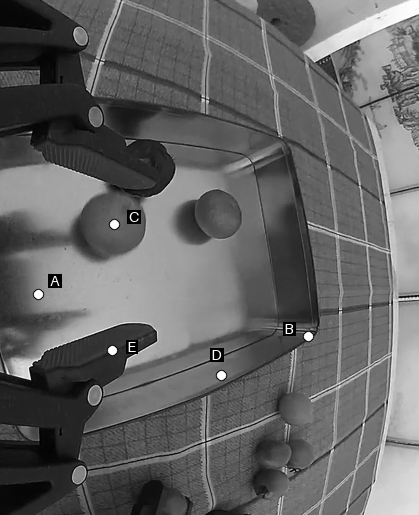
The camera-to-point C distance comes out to 16 cm.
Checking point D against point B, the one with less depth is point D.
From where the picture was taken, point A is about 15 cm away.
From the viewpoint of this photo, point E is 10 cm away.
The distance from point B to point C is 18 cm.
